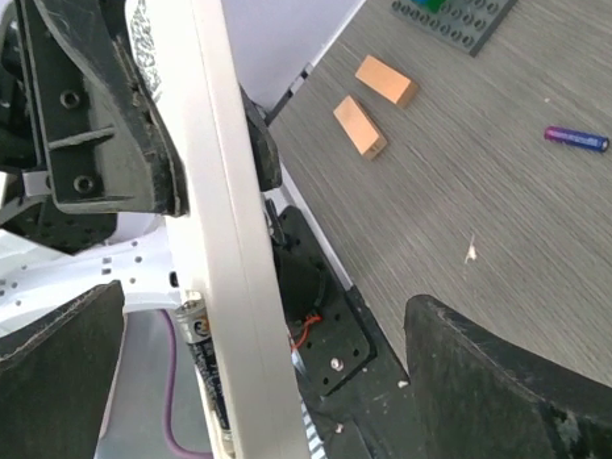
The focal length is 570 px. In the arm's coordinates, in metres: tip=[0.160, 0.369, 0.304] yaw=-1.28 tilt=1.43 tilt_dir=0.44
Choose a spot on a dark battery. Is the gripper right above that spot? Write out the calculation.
Dark battery: pixel (190, 314)
Spot straight below the gripper: (261, 301)
Offset right in the image ≈ -0.015 m
Offset up in the image ≈ -0.002 m
Image right, in the arm's axes = (cos(yaw), sin(yaw)) = (cos(-1.28), sin(-1.28)) = (0.287, -0.958)
Image up, in the arm's axes = (-sin(yaw), cos(yaw)) = (0.958, 0.287)
Move = offset right · image right + offset up · image up = -0.015 · (0.287, -0.958) + (-0.002) · (0.958, 0.287) = (-0.006, 0.014) m
Target = tip + move = (0.160, 0.369) + (-0.006, 0.014) = (0.154, 0.383) m
Distance to move = √((-0.006)² + 0.014²) = 0.015 m
Lined up (within 0.02 m)? 0.015 < 0.02, so yes
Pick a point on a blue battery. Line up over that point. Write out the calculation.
Blue battery: pixel (562, 136)
Spot straight below the gripper: (261, 301)
Offset right in the image ≈ 0.007 m
Offset up in the image ≈ 0.195 m
Image right, in the arm's axes = (cos(yaw), sin(yaw)) = (cos(-1.28), sin(-1.28)) = (0.287, -0.958)
Image up, in the arm's axes = (-sin(yaw), cos(yaw)) = (0.958, 0.287)
Move = offset right · image right + offset up · image up = 0.007 · (0.287, -0.958) + 0.195 · (0.958, 0.287) = (0.189, 0.049) m
Target = tip + move = (0.160, 0.369) + (0.189, 0.049) = (0.349, 0.418) m
Distance to move = √(0.189² + 0.049²) = 0.195 m
Lined up to begin with (within 0.02 m)? 0.195 ≥ 0.02, so no
